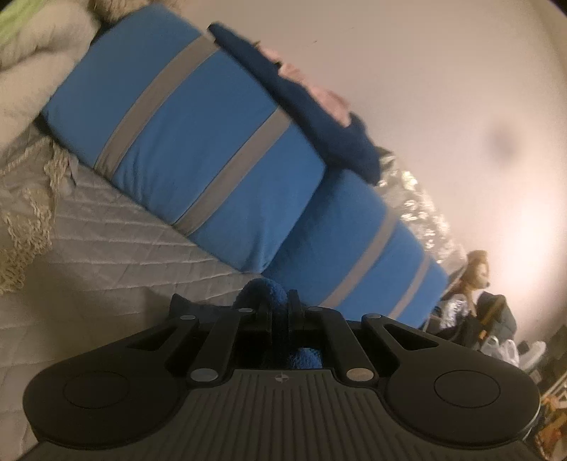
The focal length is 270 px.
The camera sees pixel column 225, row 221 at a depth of 50.0 centimeters.
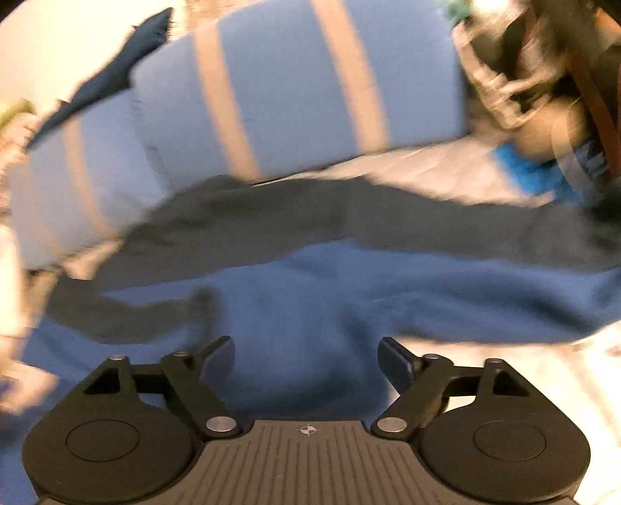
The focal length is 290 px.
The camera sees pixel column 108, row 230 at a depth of 58.0 centimeters.
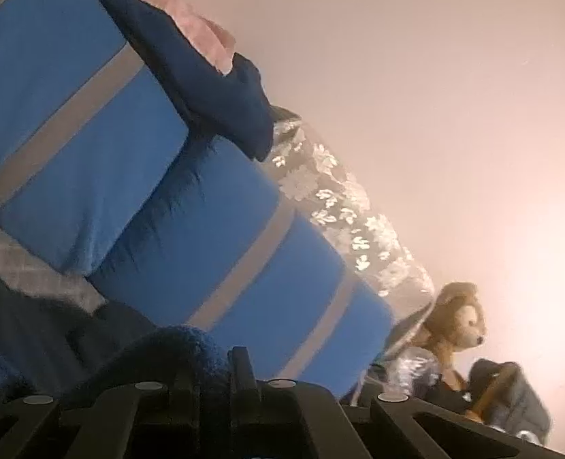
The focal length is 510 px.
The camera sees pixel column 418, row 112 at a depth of 120.7 centimeters.
